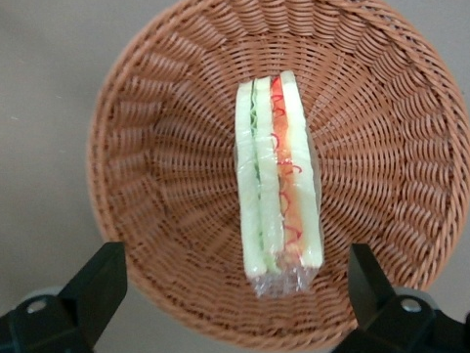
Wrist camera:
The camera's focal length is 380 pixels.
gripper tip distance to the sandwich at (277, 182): 7.5 cm.
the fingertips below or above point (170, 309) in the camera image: Above.
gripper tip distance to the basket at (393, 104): 20.6 cm.
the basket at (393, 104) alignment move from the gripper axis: 11.8 cm right, 4.5 cm up.
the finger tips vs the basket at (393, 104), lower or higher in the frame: Lower.
